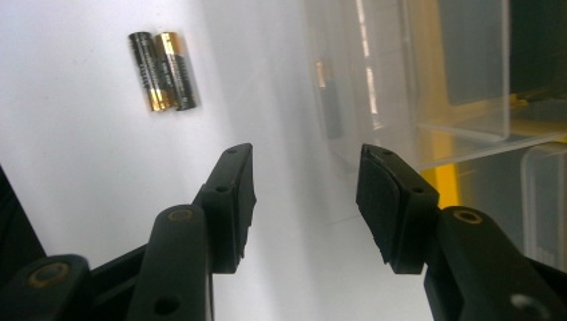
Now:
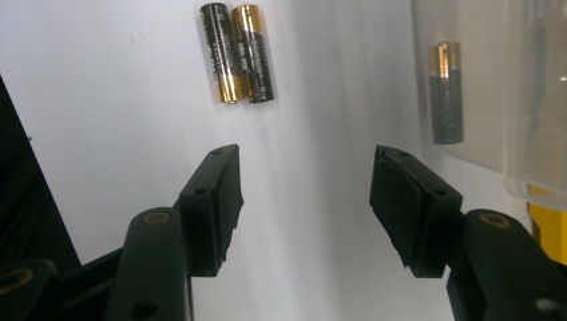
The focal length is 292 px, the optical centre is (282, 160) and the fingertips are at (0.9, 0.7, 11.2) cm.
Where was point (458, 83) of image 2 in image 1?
[334, 90]
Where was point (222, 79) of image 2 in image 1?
[151, 93]
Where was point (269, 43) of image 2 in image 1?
[191, 61]
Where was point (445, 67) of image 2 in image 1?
[322, 79]
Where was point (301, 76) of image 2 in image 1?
[219, 87]
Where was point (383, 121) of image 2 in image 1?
[292, 120]
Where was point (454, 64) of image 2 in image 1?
[329, 76]
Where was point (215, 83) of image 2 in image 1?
[145, 96]
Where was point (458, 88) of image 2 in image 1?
[334, 94]
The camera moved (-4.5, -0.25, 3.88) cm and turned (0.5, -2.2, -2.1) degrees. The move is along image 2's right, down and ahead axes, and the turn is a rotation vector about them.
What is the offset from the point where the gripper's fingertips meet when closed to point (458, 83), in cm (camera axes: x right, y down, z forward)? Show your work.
In image 1: (334, 90)
Lens distortion: small
Without the rotation = (334, 90) rotated by (-0.5, 2.2, 2.1) degrees = (348, 94)
Shift in x = 348 - 458 = -110 px
Pixels from centre = 348 - 282 = 66 px
Depth = (focal length · move right - pixels from centre · move ahead) / shift = (292 · (-4.5) - 66 · 3.88) / (-110) = (-1314 - 256.08) / (-110) = -1570.08 / (-110) = 14.3 cm
Right of the camera = (x - centre x) · depth / focal length = (458 - 282) · 14.3 / 292 = 8.6 cm
Down from the camera = (y - centre y) · depth / focal length = (83 - 160) · 14.3 / 292 = -3.8 cm
From the fingertips = (right, down, depth) - fingertips = (8.6, -3.8, 14.3) - (0.9, 0.7, 11.2) = (7.7, -4.5, 3.1) cm
Is that point where the fingertips would close? no
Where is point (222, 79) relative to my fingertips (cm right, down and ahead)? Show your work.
In image 1: (151, 93)
Lens distortion: small
Without the rotation = (151, 93) rotated by (-0.5, 2.2, 2.1) degrees = (167, 92)
Shift in x = 167 - 222 = -55 px
Pixels from centre = 167 - 282 = -115 px
Depth = (focal length · move right - pixels from centre · move ahead) / shift = (292 · (-4.5) - (-115) · 3.88) / (-55) = (-1314 - (-446.2)) / (-55) = -867.8 / (-55) = 15.8 cm
Right of the camera = (x - centre x) · depth / focal length = (222 - 282) · 15.8 / 292 = -3.2 cm
Down from the camera = (y - centre y) · depth / focal length = (79 - 160) · 15.8 / 292 = -4.4 cm
From the fingertips = (right, down, depth) - fingertips = (-3.2, -4.4, 15.8) - (0.9, 0.7, 11.2) = (-4.1, -5.1, 4.6) cm
Is that point where the fingertips would close? no
